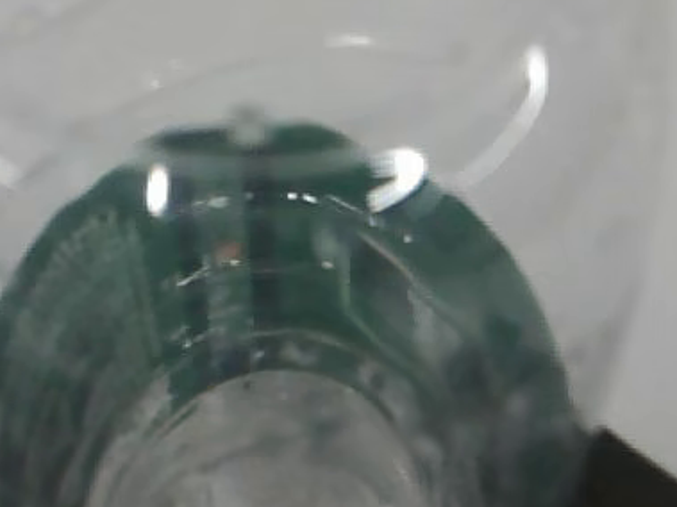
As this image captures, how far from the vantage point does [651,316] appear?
7.46 inches

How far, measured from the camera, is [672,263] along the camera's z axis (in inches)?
7.89

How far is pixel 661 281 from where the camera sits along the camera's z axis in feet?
0.65

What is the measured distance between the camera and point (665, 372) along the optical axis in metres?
0.18
